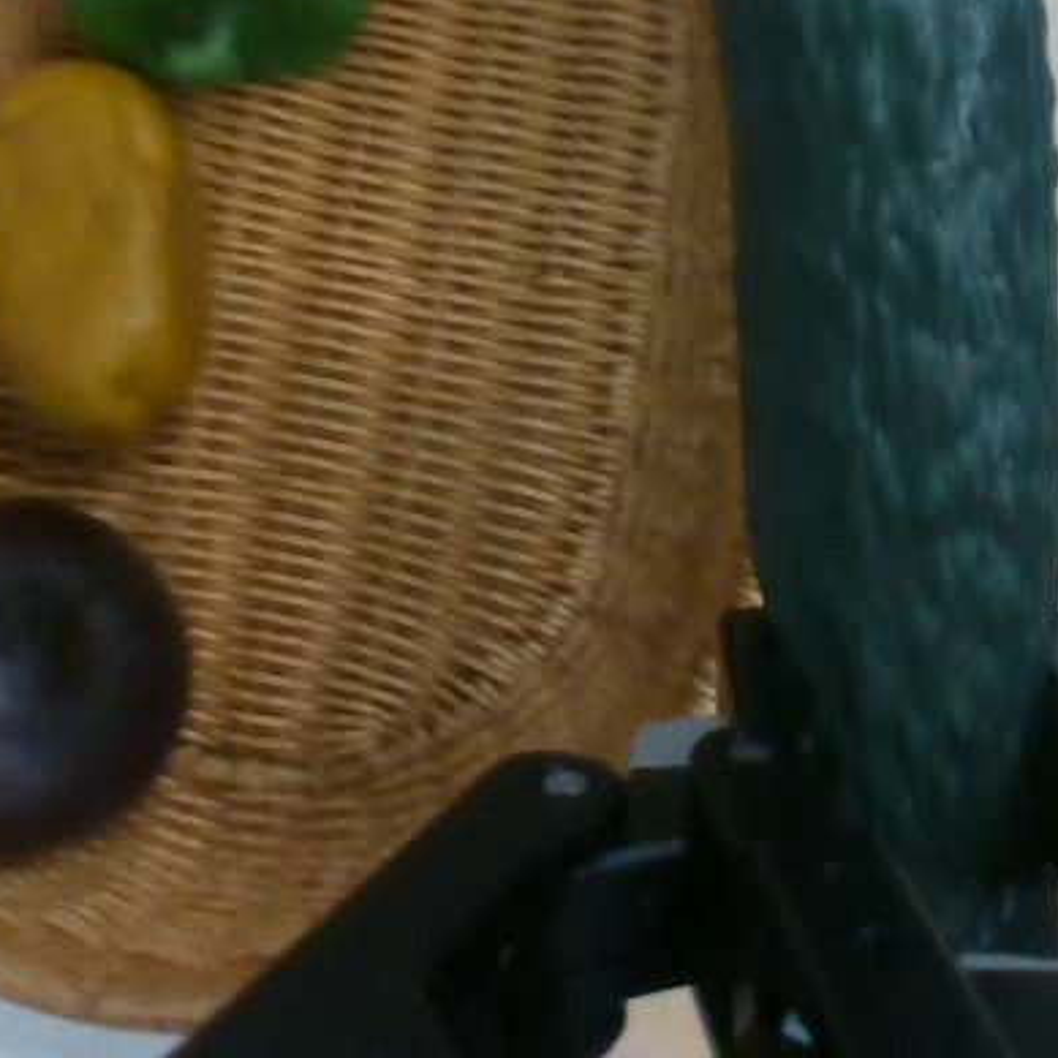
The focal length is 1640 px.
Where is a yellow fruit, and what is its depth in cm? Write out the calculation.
Pixel: (88, 240)
Endpoints: (85, 61), (85, 439)
Size in pixels = 439 - 61 = 378 px
Real size ≈ 9.0 cm
Depth = focal length * real size / size in pixels = 1640 * 9.0 / 378 = 39.0 cm
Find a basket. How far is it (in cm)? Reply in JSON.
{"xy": [463, 376], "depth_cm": 42.4}
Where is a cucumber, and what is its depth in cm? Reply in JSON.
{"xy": [890, 295], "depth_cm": 14.3}
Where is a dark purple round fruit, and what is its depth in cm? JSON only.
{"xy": [1, 678], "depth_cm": 35.6}
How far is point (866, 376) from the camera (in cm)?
14.5
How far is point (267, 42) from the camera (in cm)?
41.3
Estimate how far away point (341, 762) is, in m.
0.410
